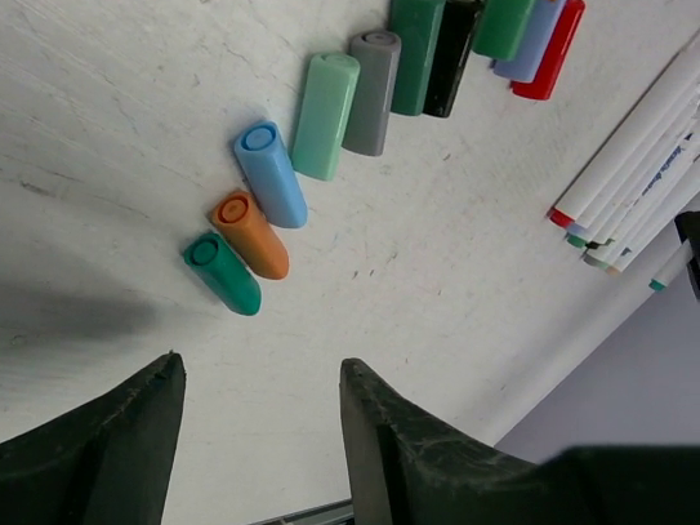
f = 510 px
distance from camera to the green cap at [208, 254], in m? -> roughly 0.14 m
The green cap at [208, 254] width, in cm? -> roughly 1 cm
